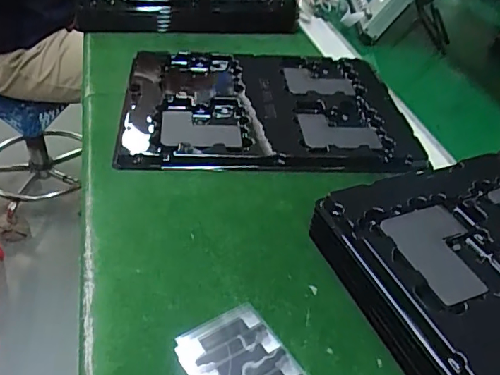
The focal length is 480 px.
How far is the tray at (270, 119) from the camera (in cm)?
53.3
